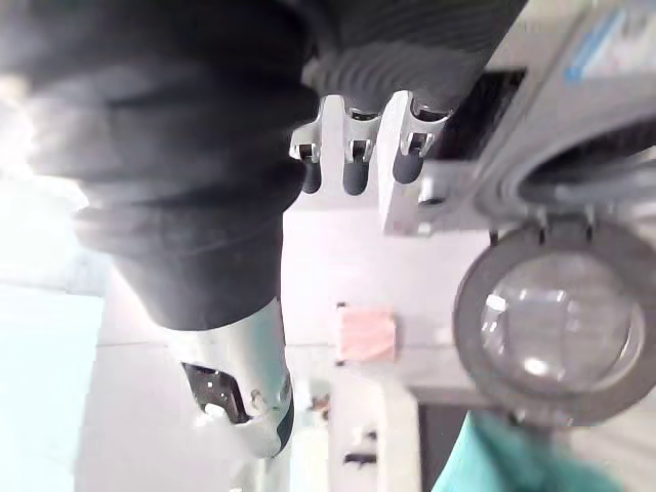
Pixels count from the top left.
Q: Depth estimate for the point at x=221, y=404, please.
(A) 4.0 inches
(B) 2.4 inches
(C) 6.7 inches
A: A
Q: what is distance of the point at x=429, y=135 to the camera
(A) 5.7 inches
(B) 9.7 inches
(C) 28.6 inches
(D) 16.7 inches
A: A
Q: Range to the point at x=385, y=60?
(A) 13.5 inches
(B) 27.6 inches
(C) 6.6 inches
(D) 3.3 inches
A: D
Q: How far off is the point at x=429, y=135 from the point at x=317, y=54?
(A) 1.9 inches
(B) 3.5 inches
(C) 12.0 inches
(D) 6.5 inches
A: B
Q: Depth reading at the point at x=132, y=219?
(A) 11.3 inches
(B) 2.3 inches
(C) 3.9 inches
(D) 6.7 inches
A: B
